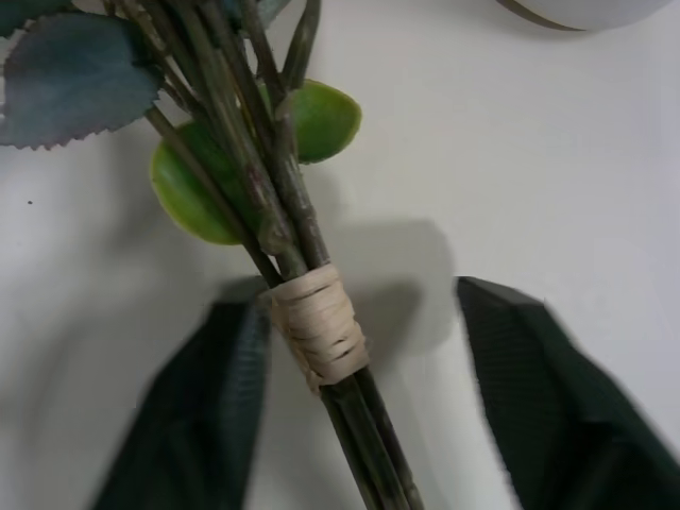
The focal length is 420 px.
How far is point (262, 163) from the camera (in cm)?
8.8
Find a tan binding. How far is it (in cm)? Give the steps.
Position in the image: (319, 323)
Edges: (296, 278), (345, 377)
Size in the image = √((345 − 296)² + (377 − 278)²) = 110 px
Real size ≈ 2.3 cm
Depth = focal length × real size / size in the image = 420 × 2.3 / 110 = 8.8 cm
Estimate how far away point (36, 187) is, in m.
0.11
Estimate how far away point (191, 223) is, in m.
0.10
